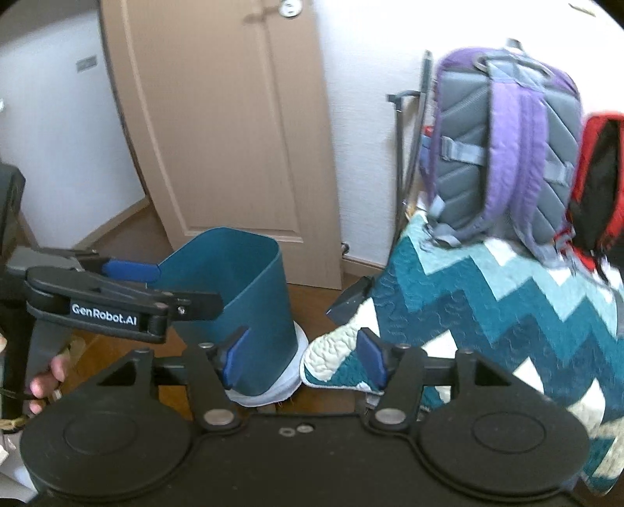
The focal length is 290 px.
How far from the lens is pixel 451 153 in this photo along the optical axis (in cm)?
48.5

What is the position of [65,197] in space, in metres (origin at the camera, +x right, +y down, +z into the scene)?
(-1.697, -0.460, 1.452)

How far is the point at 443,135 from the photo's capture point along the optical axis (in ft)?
1.558

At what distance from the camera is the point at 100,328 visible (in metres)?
0.110

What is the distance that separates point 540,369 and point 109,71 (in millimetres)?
2620

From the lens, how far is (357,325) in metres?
0.446

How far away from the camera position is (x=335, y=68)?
0.657m

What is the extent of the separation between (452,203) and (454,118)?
183 millimetres

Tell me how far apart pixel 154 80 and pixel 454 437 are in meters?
1.083

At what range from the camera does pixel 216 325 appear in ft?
1.363

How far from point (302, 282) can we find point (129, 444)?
1.059 metres

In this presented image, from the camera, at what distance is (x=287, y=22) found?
1.759 ft

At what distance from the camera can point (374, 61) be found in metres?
0.601

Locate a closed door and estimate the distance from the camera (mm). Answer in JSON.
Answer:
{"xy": [218, 116], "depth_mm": 769}

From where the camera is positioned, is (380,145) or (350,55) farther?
(380,145)

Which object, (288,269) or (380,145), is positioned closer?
(380,145)

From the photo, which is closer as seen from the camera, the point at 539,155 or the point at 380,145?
the point at 539,155

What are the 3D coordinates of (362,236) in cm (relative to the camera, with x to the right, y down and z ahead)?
(18.2, -9.3, 99.0)
